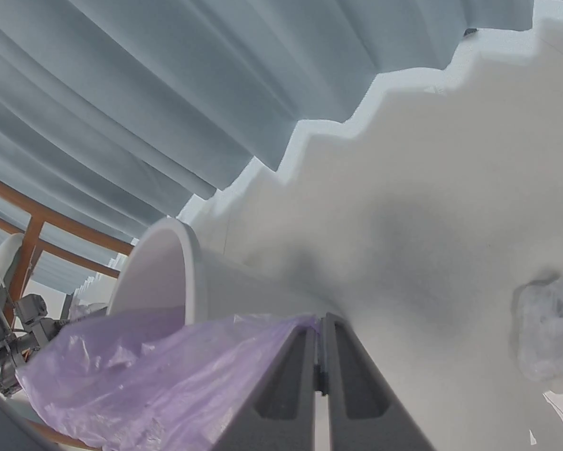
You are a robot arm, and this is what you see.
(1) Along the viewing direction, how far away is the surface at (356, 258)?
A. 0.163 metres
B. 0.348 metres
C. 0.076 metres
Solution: B.
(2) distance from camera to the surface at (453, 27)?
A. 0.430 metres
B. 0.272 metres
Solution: B.
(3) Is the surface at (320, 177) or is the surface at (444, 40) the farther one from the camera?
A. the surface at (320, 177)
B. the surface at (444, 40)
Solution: A.
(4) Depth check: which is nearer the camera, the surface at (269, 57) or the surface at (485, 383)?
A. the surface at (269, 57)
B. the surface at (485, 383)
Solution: B.
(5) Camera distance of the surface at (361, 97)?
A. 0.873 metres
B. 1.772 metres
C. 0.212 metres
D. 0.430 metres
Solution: D.
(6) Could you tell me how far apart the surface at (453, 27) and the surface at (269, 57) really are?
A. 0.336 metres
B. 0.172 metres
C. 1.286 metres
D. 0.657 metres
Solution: A.
